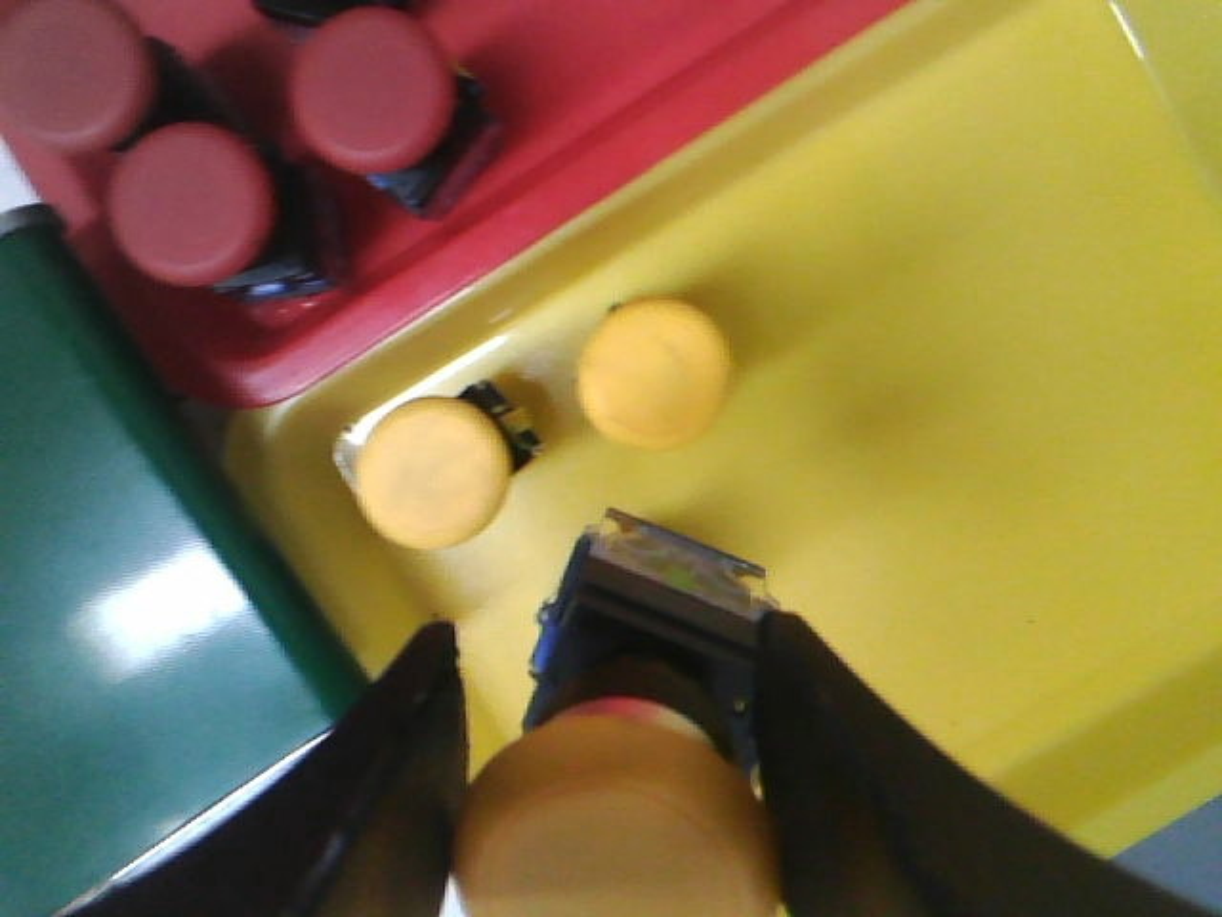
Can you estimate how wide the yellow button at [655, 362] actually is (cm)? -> 3.7 centimeters
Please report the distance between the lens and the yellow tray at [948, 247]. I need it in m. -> 0.297 meters
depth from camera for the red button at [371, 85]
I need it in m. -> 0.224 meters
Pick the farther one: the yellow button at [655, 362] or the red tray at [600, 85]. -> the red tray
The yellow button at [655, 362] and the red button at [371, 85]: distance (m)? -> 0.094 meters
